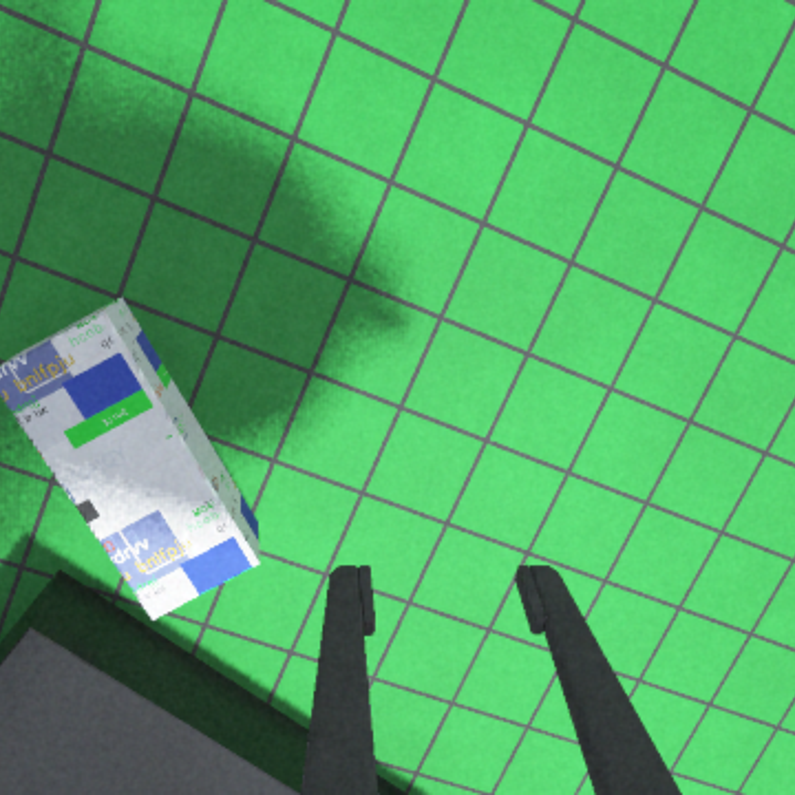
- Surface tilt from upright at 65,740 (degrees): 90
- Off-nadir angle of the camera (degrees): 18
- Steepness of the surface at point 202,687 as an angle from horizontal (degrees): 90
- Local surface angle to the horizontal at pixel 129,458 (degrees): 0
